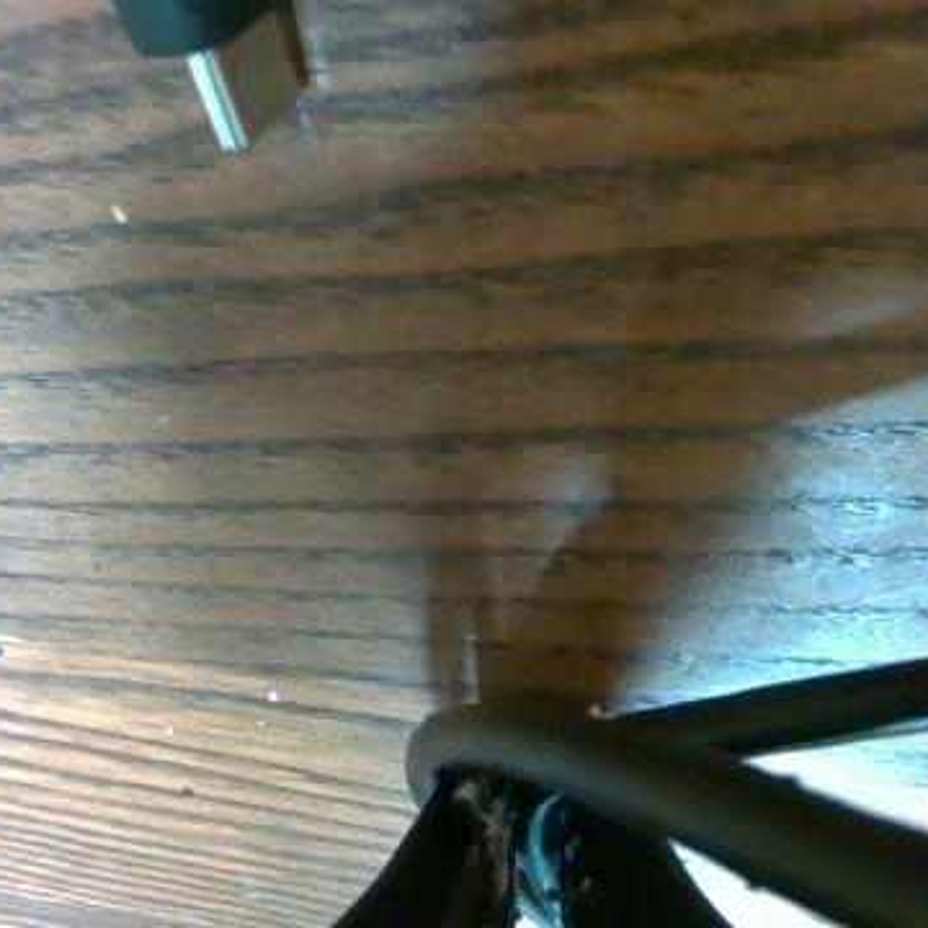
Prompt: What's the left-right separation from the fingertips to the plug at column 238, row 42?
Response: For the plug at column 238, row 42: 0.018 metres left.

